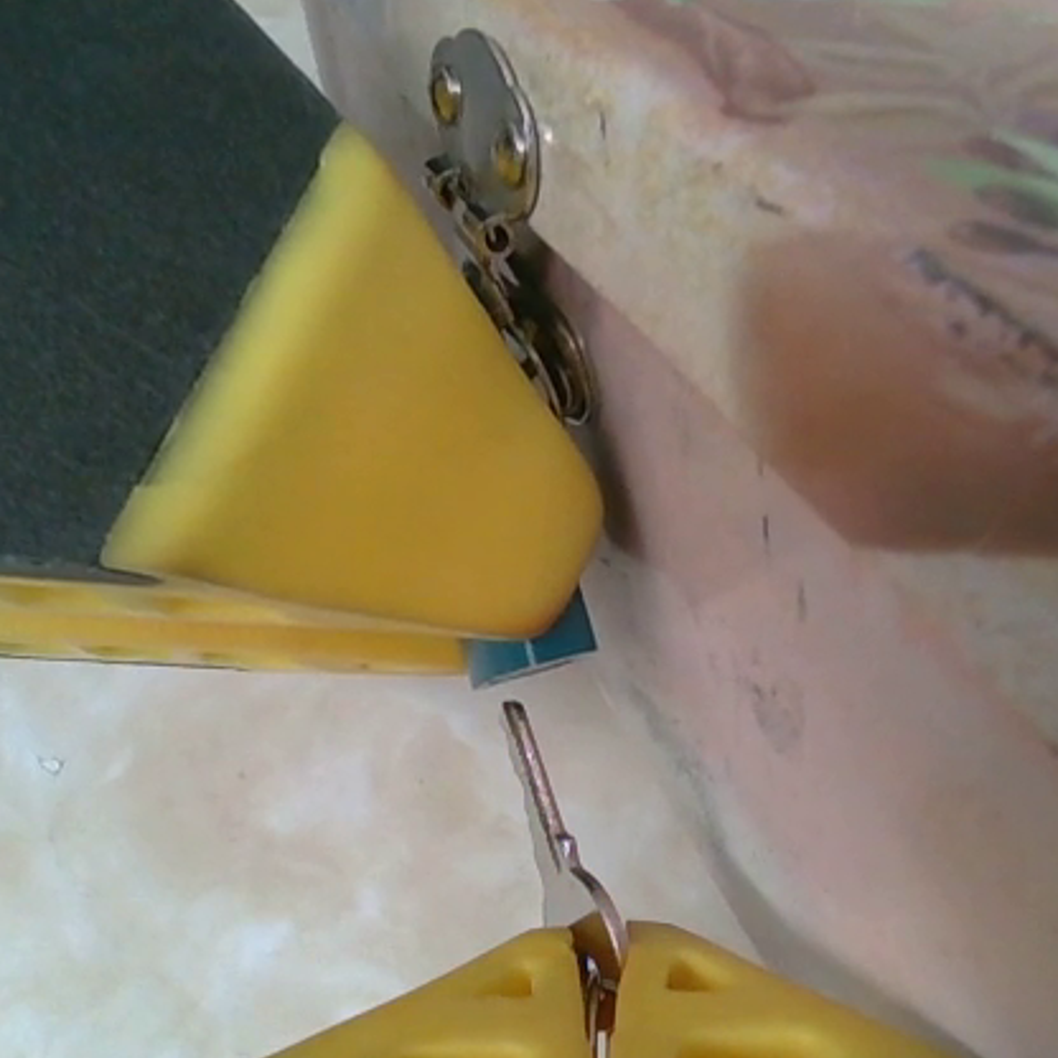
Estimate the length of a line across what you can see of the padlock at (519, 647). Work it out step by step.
Physical span ≈ 1.3 cm
Edge pixels: (470, 666), (591, 620)
Span in the image = sqrt((591 - 470)^2 + (666 - 620)^2) = 129 px
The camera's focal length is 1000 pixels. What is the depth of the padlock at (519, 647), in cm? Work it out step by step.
Depth = focal length * physical span / span in the image = 1000 * 1.3 / 129 = 10.1 cm
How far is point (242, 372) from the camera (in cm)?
6.9
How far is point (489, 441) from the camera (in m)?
0.084
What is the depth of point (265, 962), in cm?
18.1
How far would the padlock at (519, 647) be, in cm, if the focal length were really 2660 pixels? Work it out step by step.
Depth = focal length * physical span / span in the image = 2660 * 1.3 / 129 = 26.8 cm
